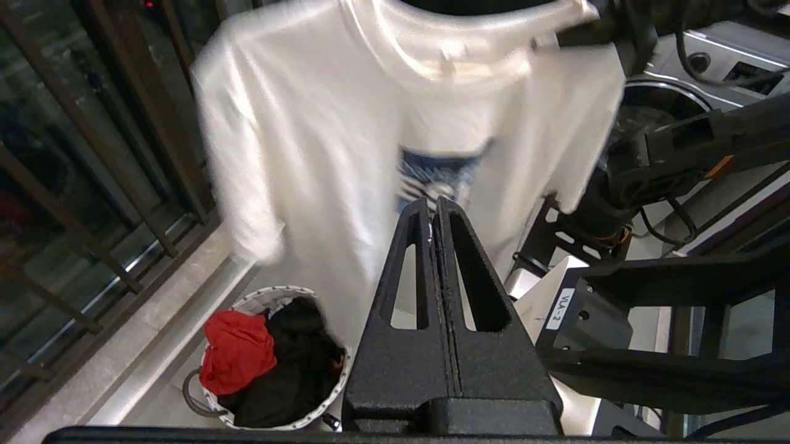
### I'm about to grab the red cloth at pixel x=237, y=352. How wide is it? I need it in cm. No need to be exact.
About 17cm, judging by the image.

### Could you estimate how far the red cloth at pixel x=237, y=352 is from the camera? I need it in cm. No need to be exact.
Maybe 95cm.

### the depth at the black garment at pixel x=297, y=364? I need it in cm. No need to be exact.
Roughly 100cm.

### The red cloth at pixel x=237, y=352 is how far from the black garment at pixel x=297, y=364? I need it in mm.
My estimate is 146mm.

